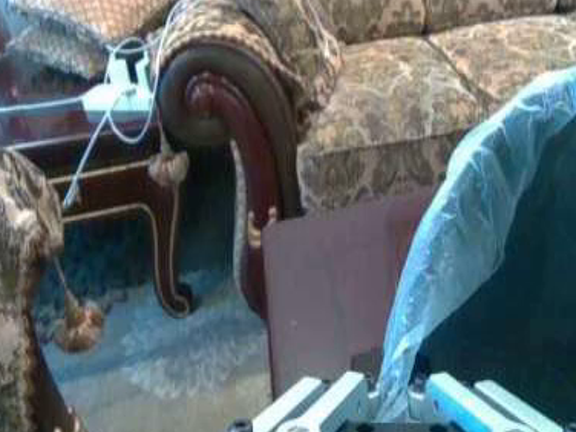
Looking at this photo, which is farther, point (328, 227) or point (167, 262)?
point (167, 262)

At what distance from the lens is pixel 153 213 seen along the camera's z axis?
56.56 inches

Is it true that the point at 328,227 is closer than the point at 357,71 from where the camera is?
Yes

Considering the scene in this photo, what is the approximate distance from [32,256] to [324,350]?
465mm

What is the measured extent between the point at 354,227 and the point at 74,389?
0.98 metres

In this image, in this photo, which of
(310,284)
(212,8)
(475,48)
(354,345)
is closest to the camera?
(354,345)

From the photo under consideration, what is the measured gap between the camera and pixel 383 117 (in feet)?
4.18

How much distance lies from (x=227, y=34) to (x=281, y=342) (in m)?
0.70

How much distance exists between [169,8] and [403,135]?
0.82 meters

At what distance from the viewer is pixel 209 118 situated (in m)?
1.25

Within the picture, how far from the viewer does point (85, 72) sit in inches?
60.33

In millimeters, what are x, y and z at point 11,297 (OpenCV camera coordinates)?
(-396, 89, 793)

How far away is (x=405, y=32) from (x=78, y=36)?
1030 mm

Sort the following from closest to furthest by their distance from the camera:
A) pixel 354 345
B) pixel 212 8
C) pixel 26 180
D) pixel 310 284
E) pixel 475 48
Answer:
pixel 354 345 → pixel 310 284 → pixel 26 180 → pixel 212 8 → pixel 475 48

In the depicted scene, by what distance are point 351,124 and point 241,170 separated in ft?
0.98

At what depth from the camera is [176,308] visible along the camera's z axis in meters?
1.54

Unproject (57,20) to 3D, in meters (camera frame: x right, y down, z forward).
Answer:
(-0.659, -0.428, 1.549)

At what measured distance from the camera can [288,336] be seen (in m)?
0.69

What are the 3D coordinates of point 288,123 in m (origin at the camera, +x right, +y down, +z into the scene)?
(0.007, -0.179, 1.283)

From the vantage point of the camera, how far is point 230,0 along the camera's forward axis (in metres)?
1.35

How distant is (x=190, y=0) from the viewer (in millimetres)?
1397

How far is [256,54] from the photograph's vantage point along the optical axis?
1.22m

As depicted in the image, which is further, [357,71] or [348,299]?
[357,71]
